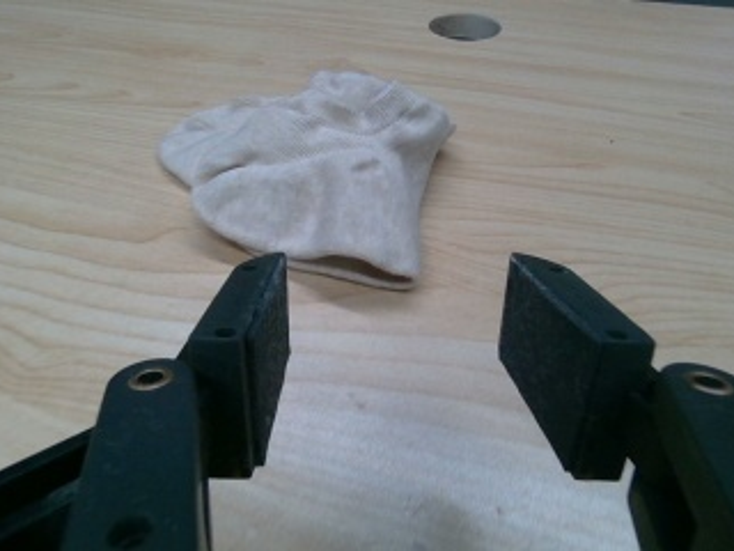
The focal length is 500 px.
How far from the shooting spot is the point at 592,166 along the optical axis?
23.2 cm

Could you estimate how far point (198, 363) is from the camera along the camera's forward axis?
7.2 centimetres

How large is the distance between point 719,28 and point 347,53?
0.255 metres

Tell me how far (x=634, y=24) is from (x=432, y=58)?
0.154 metres

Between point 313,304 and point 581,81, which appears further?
point 581,81

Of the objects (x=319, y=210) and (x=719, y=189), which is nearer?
(x=319, y=210)

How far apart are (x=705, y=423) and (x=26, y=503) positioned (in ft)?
0.279

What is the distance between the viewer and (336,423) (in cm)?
14.3

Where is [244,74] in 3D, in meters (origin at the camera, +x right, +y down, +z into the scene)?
(-0.075, -0.122, 0.301)

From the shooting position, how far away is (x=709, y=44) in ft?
1.068

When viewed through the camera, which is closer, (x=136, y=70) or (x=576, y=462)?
(x=576, y=462)

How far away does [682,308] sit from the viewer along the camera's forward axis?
0.174 m

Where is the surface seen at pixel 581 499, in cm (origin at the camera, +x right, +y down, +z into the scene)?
(5.5, 5.7, 12.9)

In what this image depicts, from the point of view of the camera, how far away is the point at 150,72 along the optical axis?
305 millimetres

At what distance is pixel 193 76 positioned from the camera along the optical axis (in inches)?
11.78

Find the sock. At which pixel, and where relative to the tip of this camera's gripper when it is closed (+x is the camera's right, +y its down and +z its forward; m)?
[317, 173], offset (-0.024, -0.044, 0.069)

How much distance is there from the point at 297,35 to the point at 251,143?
0.620ft

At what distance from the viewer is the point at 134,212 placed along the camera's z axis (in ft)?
0.690
